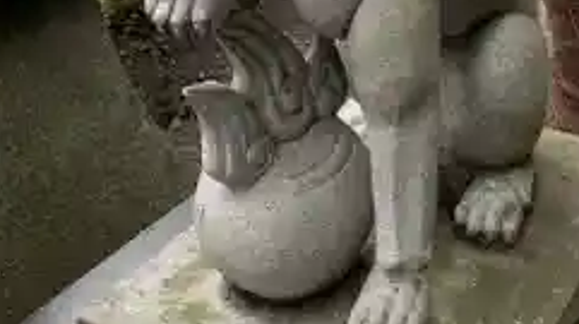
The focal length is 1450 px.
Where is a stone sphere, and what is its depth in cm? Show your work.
Position in the image: (291, 217)
Edge pixels: (222, 272), (368, 157)
Span in the image = sqrt((368 - 222)^2 + (272 - 157)^2) = 186 px
Physical span ≈ 12.7 cm
Distance from the camera = focal length * physical span / span in the image = 1450 * 12.7 / 186 = 99.0 cm
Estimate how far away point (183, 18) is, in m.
0.932
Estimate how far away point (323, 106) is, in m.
1.031
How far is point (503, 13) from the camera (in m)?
1.070
